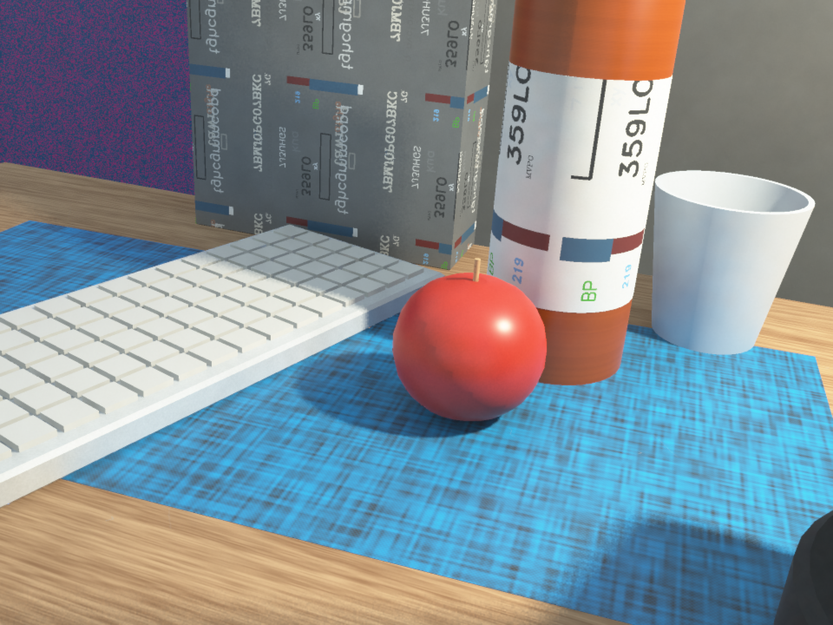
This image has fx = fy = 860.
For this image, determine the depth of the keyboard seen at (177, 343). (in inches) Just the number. 16.2
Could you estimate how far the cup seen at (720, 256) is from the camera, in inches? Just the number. 17.6
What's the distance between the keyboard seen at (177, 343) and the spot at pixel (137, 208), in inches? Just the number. 10.6
